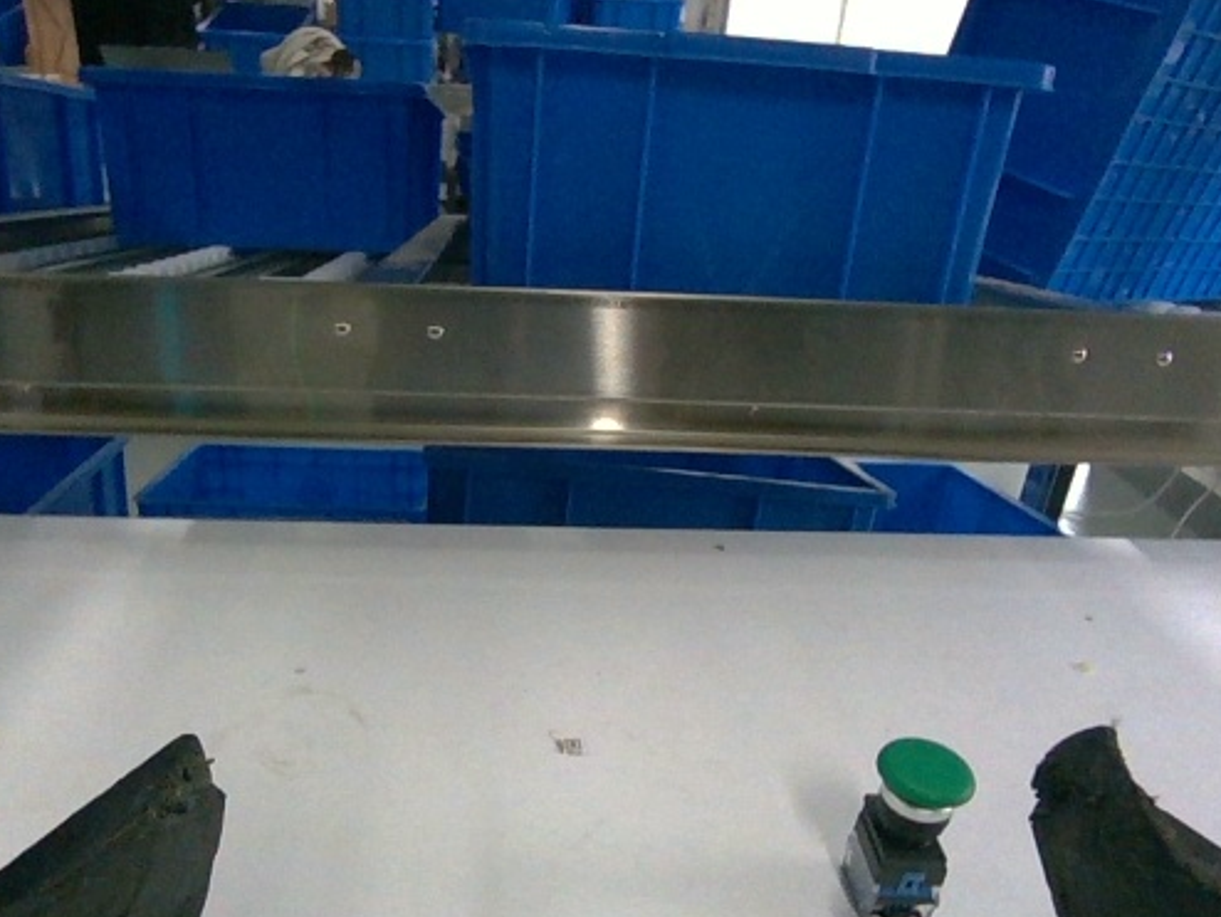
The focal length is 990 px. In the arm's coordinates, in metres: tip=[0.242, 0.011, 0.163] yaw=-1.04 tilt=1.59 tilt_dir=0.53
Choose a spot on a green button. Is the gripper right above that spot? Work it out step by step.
Green button: pixel (910, 821)
Spot straight below the gripper: below the image
Gap right in the image ≈ 0.139 m
Gap up in the image ≈ 0.208 m
Image right, in the arm's axes = (cos(yaw), sin(yaw)) = (cos(-1.04), sin(-1.04)) = (0.506, -0.862)
Image up, in the arm's axes = (-sin(yaw), cos(yaw)) = (0.862, 0.506)
Move = gap right × image right + gap up × image up = 0.139 × (0.506, -0.862) + 0.208 × (0.862, 0.506) = (0.250, -0.015) m
Target = tip + move = (0.242, 0.011) + (0.250, -0.015) = (0.492, -0.004) m
Distance to move = √(0.250² + (-0.015)²) = 0.250 m
Lined up (within 0.02 m)? 0.250 ≥ 0.02, so no
